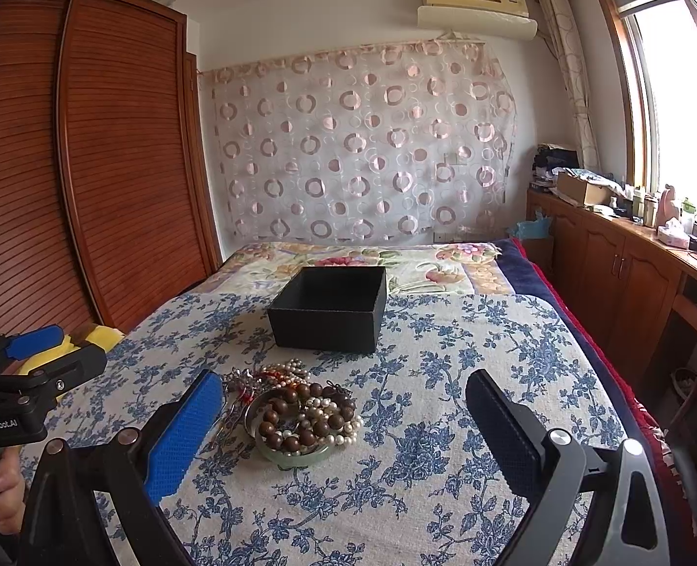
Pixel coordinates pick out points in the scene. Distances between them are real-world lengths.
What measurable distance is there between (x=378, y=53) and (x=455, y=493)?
2.326 metres

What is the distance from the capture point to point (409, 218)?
7.083 ft

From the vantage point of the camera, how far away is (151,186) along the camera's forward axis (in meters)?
1.002

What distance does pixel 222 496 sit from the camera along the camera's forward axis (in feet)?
0.597

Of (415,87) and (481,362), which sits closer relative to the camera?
(481,362)

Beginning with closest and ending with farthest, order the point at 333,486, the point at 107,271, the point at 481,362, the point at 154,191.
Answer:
the point at 333,486, the point at 481,362, the point at 107,271, the point at 154,191

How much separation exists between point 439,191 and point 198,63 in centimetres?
224.6

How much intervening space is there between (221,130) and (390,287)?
1899 millimetres

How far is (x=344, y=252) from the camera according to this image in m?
1.490

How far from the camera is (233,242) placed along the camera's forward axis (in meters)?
2.406

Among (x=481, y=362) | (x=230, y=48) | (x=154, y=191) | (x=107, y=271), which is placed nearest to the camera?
(x=481, y=362)

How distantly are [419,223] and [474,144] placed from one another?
73.0 cm

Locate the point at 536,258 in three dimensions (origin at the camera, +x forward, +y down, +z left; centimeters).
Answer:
(162.7, -15.8, -118.2)

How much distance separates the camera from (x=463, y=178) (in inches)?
77.09

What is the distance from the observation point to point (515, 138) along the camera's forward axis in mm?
1768

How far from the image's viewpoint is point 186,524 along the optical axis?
0.151 meters

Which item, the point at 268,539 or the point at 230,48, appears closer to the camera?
the point at 268,539

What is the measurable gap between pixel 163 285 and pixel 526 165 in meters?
2.402

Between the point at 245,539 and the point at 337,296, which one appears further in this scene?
the point at 337,296

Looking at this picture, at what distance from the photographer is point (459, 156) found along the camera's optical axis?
190.0 centimetres

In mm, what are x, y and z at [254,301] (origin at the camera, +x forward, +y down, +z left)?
(492, 31, 159)

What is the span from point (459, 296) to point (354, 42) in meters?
2.139

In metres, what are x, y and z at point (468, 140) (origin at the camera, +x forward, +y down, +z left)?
(1.833, -1.010, -0.846)
